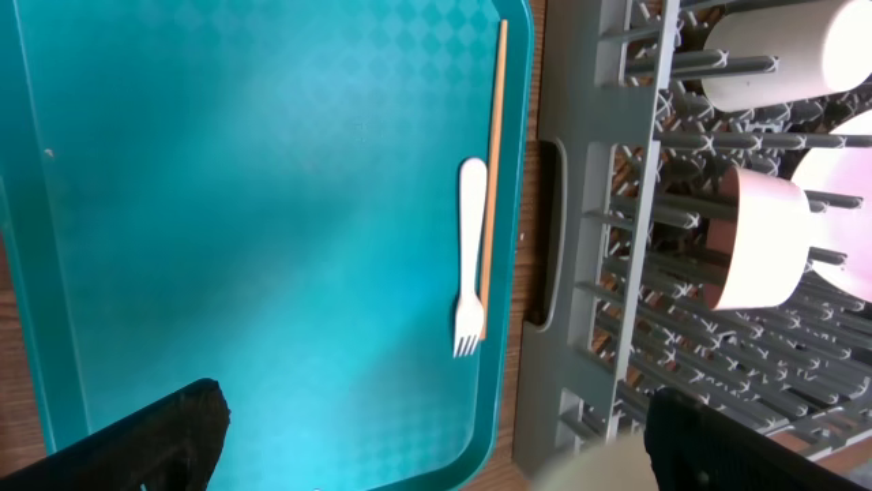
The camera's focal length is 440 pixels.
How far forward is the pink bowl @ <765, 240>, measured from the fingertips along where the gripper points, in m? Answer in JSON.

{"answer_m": 0.213}

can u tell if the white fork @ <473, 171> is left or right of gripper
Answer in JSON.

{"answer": "right"}

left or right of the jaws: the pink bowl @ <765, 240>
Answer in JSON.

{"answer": "right"}

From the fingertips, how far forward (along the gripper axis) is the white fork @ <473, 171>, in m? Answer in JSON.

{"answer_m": 0.243}

